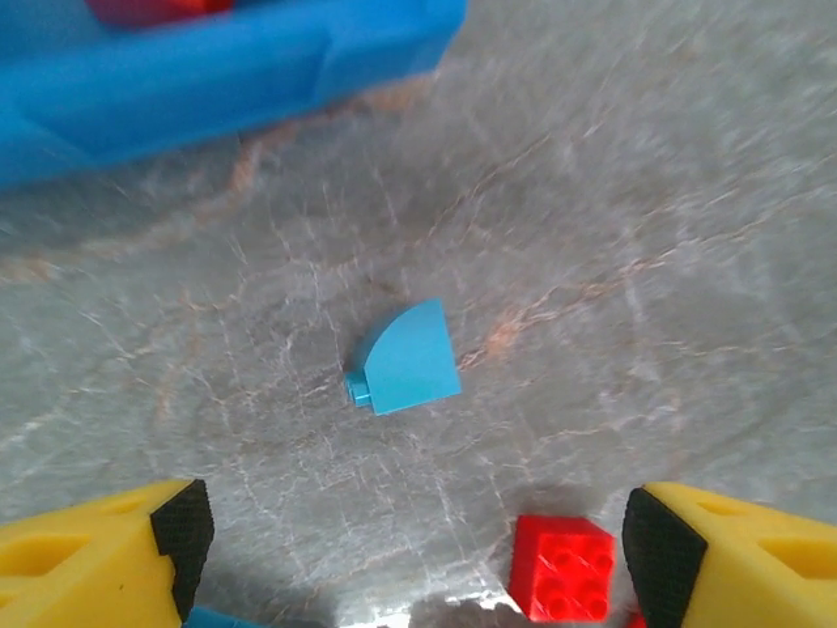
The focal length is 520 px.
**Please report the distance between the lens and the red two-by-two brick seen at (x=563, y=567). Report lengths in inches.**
7.3 in

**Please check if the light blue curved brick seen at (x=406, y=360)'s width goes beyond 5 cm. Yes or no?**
no

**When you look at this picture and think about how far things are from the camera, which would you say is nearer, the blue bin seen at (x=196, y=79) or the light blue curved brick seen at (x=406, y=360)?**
the blue bin

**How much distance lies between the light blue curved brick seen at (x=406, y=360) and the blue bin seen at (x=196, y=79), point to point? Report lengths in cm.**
9.5 cm

